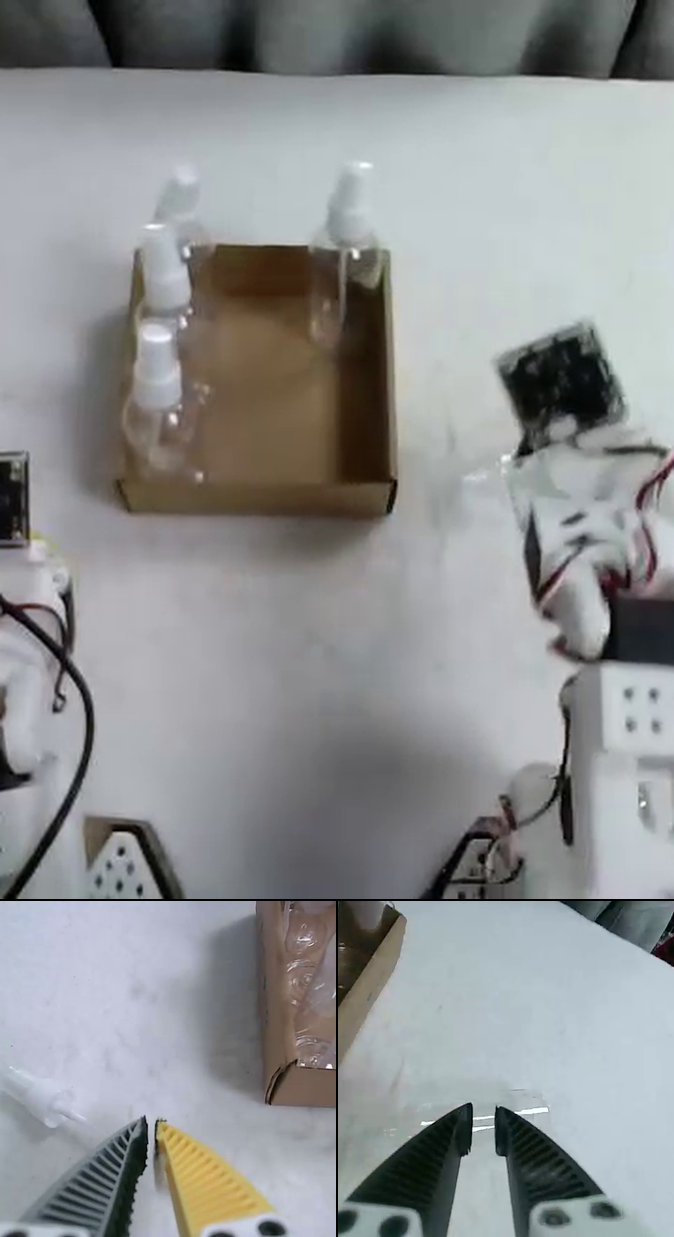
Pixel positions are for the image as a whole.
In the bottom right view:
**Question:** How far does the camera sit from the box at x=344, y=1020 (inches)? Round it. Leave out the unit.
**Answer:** 7

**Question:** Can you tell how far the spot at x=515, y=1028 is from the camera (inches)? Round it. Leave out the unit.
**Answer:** 11

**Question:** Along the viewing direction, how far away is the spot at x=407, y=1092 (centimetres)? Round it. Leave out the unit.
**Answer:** 22

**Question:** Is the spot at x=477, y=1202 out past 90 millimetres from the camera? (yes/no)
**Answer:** Yes

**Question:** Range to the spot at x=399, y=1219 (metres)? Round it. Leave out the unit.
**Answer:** 0.07

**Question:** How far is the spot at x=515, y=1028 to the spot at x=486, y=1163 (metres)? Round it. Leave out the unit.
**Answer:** 0.12

